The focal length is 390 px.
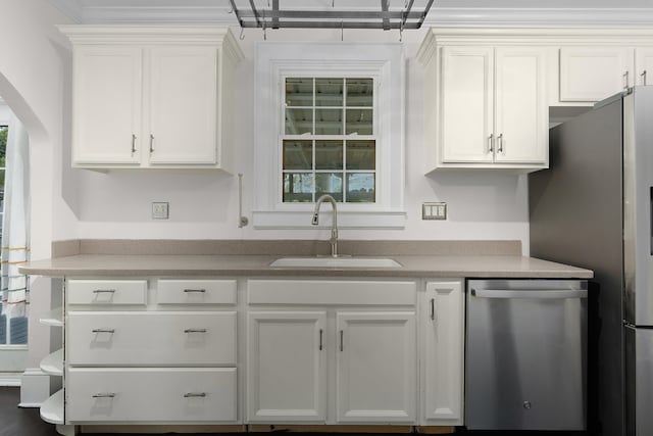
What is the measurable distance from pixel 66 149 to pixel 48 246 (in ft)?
2.16

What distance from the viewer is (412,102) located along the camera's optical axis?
2764 millimetres

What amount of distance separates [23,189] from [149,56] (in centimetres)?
141

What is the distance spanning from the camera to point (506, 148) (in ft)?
7.77

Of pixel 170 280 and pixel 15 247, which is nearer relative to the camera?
pixel 170 280

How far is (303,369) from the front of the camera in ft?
6.73

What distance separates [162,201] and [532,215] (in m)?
2.61

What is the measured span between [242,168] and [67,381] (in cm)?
161

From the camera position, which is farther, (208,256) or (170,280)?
(208,256)

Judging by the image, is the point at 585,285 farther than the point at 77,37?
No

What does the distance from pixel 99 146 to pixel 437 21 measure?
2386 mm

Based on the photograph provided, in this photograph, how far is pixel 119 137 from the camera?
2.37 meters

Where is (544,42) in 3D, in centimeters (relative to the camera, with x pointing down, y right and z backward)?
(-107, 133, -236)

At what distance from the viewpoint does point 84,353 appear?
2.04m

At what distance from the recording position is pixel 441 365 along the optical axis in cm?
206

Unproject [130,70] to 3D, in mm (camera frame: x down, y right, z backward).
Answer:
(-896, -1197, -2359)

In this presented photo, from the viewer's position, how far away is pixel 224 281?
6.72ft

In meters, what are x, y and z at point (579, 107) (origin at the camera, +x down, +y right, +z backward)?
(-0.68, 1.55, -2.38)

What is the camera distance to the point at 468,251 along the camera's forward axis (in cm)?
272

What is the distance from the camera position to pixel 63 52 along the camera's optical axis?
102 inches

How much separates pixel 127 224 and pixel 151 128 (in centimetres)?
80
